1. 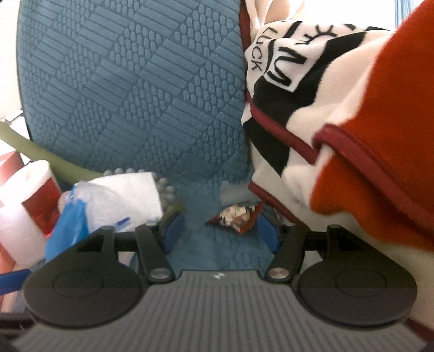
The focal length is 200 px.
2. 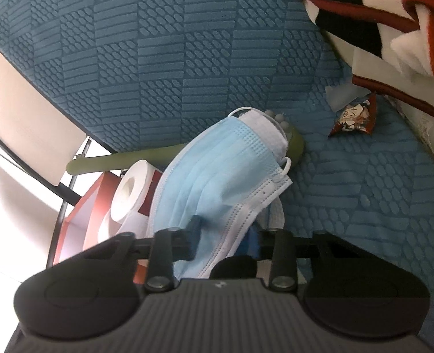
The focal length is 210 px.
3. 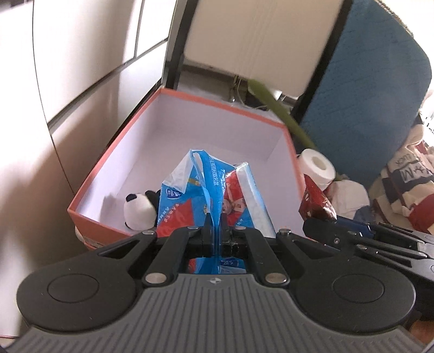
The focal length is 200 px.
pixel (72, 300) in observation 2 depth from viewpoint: 4.2 centimetres
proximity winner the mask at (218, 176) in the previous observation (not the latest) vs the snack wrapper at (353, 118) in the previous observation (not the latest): the mask
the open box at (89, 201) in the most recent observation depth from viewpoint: 22.4 centimetres
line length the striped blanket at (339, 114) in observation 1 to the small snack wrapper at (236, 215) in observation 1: 15.7 centimetres
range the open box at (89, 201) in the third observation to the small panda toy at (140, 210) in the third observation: 7.7 centimetres
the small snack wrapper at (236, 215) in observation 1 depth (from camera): 21.7 centimetres
